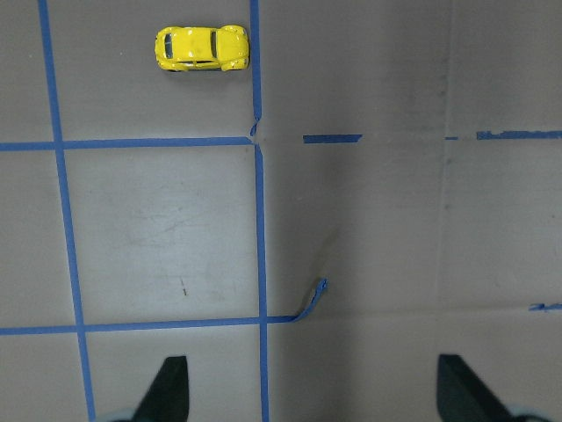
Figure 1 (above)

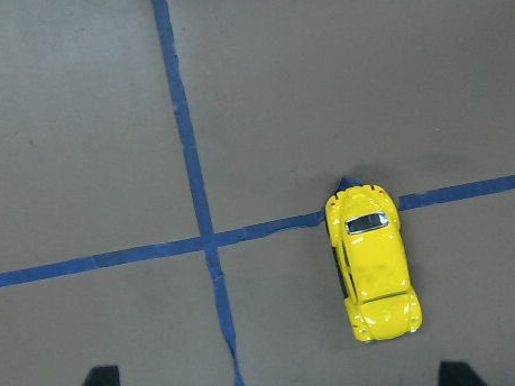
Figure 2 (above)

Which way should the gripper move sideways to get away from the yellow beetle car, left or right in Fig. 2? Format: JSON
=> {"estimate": "left"}
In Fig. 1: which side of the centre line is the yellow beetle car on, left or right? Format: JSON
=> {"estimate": "left"}
